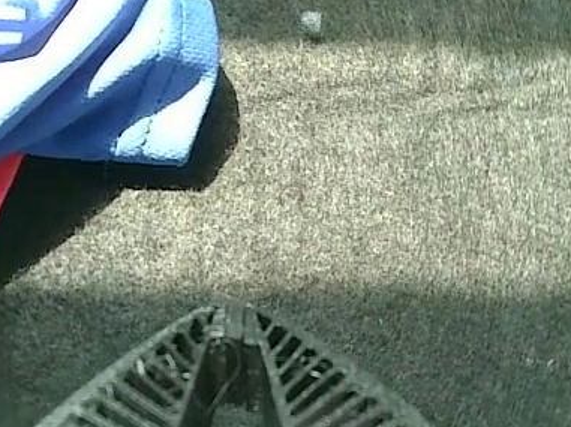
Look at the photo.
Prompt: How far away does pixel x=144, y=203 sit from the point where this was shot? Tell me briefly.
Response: Roughly 18.7 cm.

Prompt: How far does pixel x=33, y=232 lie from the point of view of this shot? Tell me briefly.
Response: 18.1 cm from the camera.

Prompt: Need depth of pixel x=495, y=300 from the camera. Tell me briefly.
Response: It's 18.8 cm away.

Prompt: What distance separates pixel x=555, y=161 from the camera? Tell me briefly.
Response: 20.5 cm or so.

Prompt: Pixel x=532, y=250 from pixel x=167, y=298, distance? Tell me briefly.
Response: Approximately 10.2 cm.

